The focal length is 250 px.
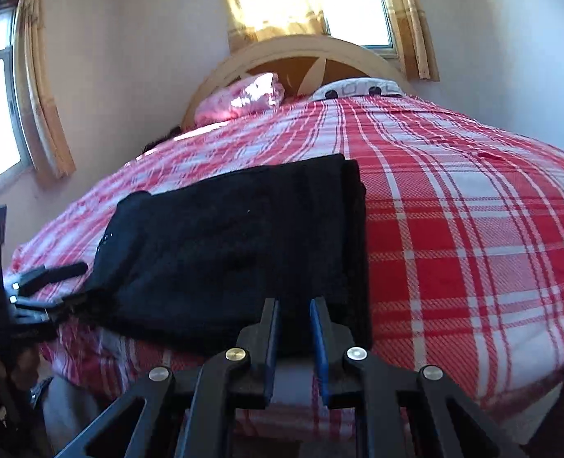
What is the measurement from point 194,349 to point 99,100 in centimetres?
235.0

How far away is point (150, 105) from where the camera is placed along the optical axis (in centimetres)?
194.2

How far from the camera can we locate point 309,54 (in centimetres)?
156.9

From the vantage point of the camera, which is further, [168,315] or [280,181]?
[280,181]

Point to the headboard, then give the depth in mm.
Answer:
(301, 49), 1559 mm

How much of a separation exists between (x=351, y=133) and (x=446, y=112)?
57.0cm

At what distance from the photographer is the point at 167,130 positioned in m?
2.06

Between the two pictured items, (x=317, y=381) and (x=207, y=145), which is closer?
(x=317, y=381)

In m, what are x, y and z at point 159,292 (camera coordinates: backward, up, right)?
(-0.160, -0.044, -0.087)

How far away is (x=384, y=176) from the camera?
23.8cm

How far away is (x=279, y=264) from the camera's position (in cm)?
14.5

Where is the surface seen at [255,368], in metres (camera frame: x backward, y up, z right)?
(-0.068, -0.042, -0.009)

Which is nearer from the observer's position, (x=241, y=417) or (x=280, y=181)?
(x=241, y=417)

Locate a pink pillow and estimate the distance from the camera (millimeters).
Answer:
(244, 96), 1392 millimeters

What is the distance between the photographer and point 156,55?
1.66m

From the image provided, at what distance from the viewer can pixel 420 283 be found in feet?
0.49

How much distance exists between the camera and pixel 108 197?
0.59m

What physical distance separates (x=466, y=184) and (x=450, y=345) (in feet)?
0.54

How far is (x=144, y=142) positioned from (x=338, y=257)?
8.012 feet
